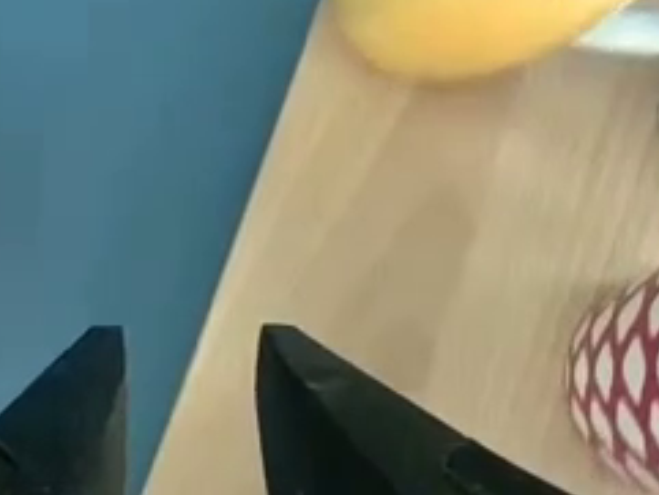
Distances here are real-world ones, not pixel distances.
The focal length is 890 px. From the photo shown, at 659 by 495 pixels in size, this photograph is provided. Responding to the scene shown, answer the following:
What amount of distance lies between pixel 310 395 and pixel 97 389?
0.020 meters

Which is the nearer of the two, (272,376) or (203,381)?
(272,376)

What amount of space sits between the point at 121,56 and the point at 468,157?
133 millimetres

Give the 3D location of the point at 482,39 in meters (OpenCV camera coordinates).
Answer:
(0.038, -0.054, 0.244)

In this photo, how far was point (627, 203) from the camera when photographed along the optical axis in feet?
1.028

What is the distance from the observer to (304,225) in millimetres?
288

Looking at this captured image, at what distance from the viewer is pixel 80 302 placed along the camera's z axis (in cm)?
30.6

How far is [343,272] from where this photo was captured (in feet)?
0.946

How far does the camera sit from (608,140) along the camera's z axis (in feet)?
1.038

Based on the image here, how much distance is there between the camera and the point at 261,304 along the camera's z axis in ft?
0.919

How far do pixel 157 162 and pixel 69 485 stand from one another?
10.55 inches

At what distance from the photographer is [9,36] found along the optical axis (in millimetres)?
321

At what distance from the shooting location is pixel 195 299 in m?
0.314

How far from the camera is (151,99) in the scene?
32.8 cm

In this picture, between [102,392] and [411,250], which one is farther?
[411,250]

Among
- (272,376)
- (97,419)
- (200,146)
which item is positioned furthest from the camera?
(200,146)

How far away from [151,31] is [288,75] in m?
0.055

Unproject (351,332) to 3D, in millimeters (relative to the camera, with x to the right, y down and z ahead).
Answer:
(5, 27, 285)

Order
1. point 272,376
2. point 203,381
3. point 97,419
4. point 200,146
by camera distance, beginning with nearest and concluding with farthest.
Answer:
point 97,419
point 272,376
point 203,381
point 200,146

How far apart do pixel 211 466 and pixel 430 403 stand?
70 millimetres

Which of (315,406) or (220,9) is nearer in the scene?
(315,406)

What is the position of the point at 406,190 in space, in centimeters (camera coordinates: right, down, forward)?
(2.3, -1.9, 29.8)

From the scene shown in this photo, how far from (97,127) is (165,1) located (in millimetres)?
59
